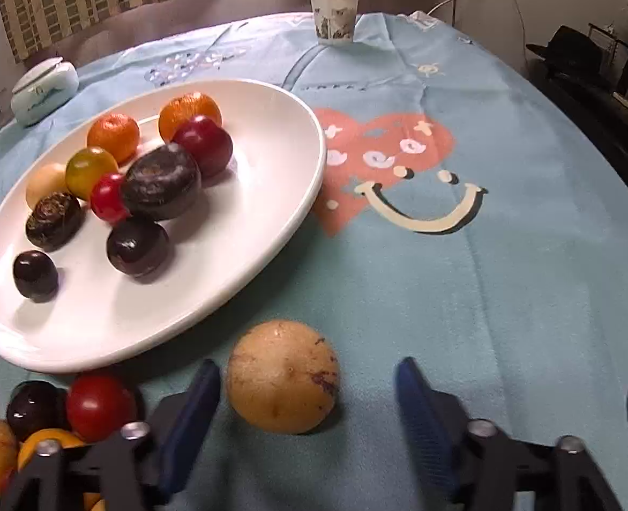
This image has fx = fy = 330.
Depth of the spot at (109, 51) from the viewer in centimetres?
87.1 centimeters
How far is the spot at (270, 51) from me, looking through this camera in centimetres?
38.6 centimeters
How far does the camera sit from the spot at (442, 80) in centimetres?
28.6 centimeters
